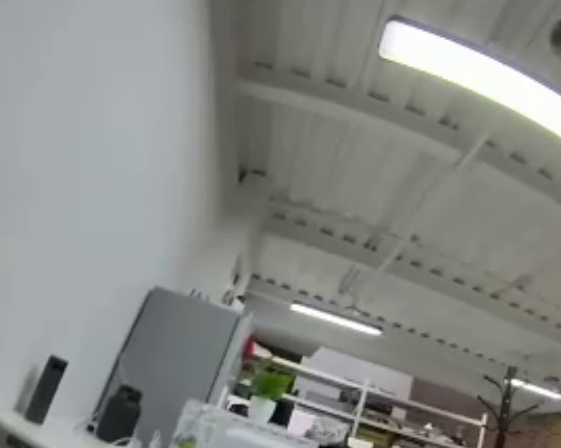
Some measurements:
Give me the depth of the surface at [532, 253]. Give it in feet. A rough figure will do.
about 7 ft
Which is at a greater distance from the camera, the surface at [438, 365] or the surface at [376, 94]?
the surface at [438, 365]
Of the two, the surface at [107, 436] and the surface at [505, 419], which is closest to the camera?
the surface at [107, 436]
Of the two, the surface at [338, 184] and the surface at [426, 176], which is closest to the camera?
the surface at [426, 176]
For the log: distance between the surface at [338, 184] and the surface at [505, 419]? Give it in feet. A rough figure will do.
about 6 ft
